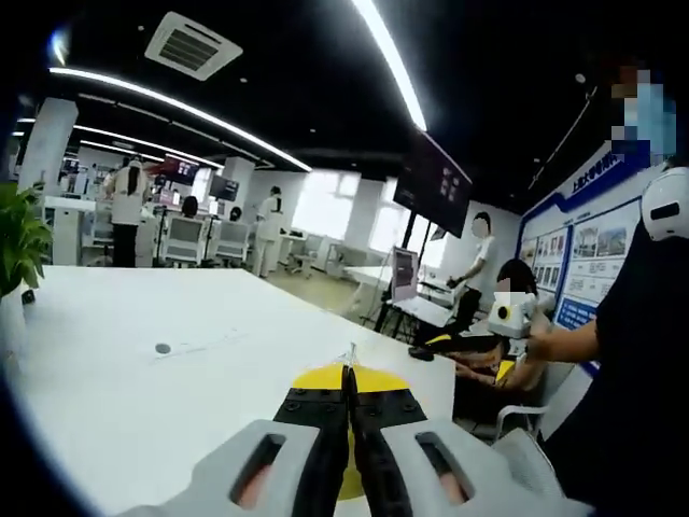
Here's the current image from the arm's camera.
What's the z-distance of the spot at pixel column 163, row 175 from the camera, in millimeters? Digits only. 2163
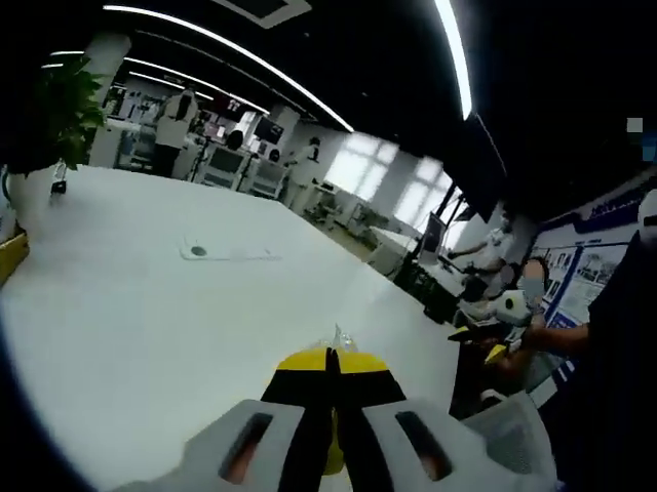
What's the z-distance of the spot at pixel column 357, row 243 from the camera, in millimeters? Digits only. 4767
